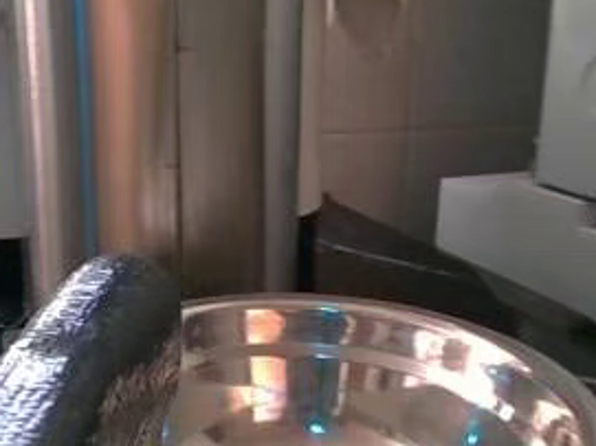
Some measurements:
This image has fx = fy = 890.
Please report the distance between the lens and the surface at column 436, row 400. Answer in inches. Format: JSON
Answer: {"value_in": 10.1}
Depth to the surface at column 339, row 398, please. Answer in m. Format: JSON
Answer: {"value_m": 0.267}
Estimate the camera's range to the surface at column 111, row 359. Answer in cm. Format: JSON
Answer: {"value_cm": 7.4}
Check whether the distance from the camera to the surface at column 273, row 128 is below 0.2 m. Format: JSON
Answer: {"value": false}
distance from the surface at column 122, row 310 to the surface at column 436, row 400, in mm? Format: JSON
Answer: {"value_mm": 189}
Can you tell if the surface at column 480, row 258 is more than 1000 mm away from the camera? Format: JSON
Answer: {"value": false}
